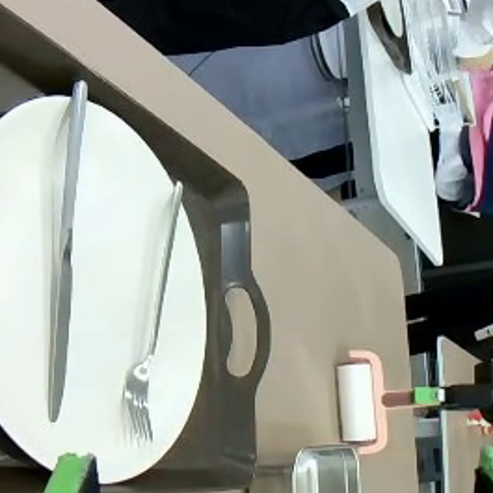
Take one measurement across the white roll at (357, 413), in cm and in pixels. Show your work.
Real size ≈ 10.3 cm
Endpoints: (354, 363), (360, 441)
Size in the image = sqrt((360 - 354)^2 + (441 - 363)^2) = 78 px
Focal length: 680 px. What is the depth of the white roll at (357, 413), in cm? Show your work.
Distance = focal length * real size / size in the image = 680 * 10.3 / 78 = 89.8 cm
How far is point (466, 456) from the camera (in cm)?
219.1
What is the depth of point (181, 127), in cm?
60.3
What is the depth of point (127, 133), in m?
0.485
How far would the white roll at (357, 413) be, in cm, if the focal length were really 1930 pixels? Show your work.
Distance = focal length * real size / size in the image = 1930 * 10.3 / 78 = 254.9 cm
